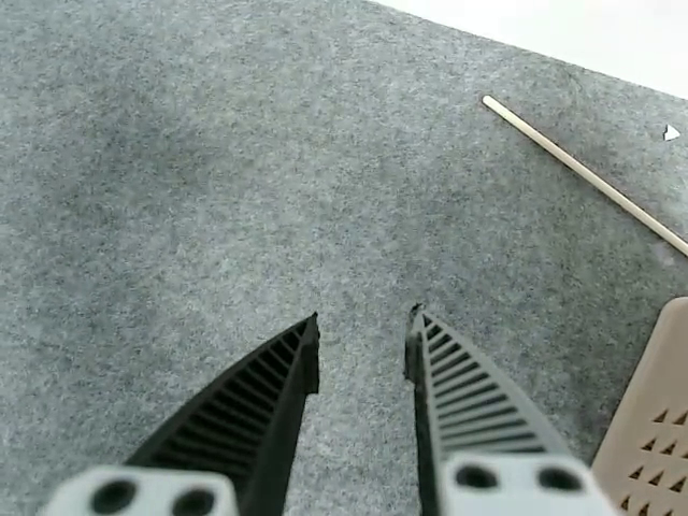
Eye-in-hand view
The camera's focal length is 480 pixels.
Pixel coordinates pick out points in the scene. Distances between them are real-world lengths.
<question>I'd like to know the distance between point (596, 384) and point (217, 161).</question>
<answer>Looks like 26.3 centimeters.</answer>
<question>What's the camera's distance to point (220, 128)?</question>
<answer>It's roughly 32.1 centimeters from the lens.</answer>
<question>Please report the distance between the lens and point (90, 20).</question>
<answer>It's 34.4 centimeters away.</answer>
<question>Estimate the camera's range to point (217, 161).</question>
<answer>Approximately 31.5 centimeters.</answer>
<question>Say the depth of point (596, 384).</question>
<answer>Approximately 27.4 centimeters.</answer>
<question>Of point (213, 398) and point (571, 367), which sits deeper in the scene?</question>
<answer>The farther one is point (571, 367).</answer>
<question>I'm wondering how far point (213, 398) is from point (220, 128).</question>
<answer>roughly 25.6 centimeters</answer>
